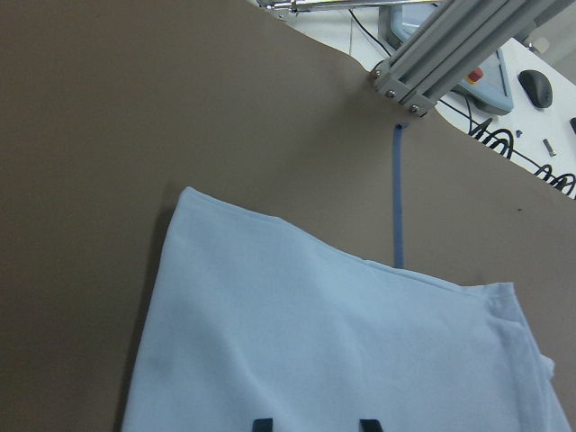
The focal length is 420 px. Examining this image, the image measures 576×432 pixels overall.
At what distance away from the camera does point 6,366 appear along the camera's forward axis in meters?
0.185

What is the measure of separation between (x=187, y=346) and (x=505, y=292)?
1.014ft

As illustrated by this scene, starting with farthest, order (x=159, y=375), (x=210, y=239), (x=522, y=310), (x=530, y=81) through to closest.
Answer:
(x=530, y=81), (x=522, y=310), (x=210, y=239), (x=159, y=375)

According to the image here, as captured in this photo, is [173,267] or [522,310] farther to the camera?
[522,310]

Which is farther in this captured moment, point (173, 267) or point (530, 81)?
point (530, 81)

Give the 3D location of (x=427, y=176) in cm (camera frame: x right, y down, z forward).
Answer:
(14.0, -4.2, 42.0)

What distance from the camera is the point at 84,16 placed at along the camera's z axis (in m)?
0.293

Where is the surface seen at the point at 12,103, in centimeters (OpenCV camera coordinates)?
(-15.9, -6.6, 23.9)

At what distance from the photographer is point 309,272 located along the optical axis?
0.291m

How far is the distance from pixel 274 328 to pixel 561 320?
0.335m

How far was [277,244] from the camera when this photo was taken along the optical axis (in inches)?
11.34

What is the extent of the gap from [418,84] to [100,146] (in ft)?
1.005

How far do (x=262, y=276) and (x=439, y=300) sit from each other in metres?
0.163

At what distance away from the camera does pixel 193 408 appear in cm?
21.5

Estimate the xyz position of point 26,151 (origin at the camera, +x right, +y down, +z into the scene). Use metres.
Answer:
(-0.145, -0.037, 0.231)

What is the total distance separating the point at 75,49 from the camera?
277mm

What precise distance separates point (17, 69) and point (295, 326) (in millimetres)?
231

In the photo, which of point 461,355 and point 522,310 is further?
point 522,310

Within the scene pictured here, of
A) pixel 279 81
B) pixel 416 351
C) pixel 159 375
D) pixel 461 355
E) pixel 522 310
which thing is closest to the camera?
pixel 159 375

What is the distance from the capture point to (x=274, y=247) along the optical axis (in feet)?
0.938

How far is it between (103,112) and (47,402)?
0.171 m

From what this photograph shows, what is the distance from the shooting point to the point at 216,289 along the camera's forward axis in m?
0.251

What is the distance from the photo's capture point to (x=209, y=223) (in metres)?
0.268
